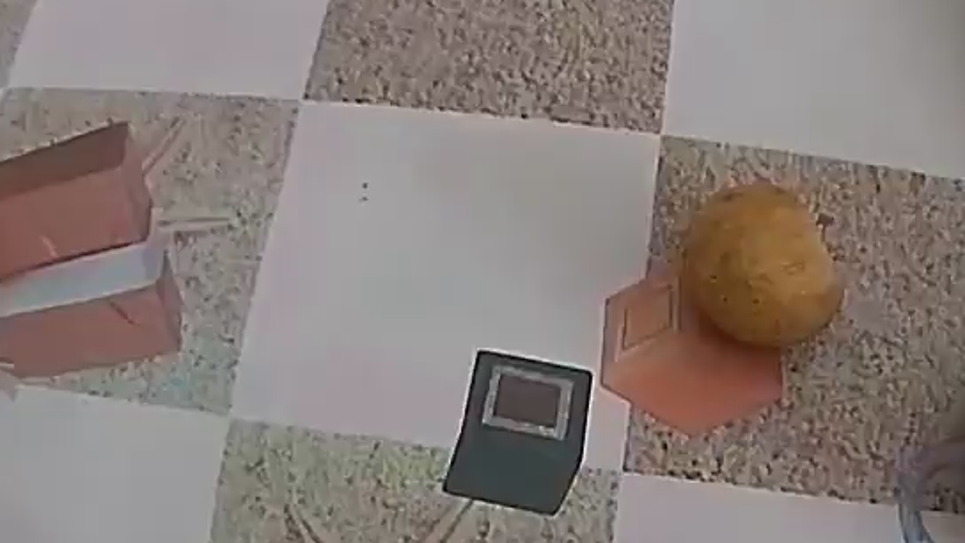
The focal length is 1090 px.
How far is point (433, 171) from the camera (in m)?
0.19
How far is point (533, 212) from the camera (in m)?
0.19
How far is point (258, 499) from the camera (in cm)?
17.8
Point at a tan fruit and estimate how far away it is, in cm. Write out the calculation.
Location: (760, 265)
Edges: (718, 190), (788, 349)
Size in the image = √((788 − 718)² + (349 − 190)²) = 174 px
Physical size ≈ 2.7 cm
Depth = focal length × physical size ÷ size in the image = 1090 × 2.7 ÷ 174 = 16.9 cm
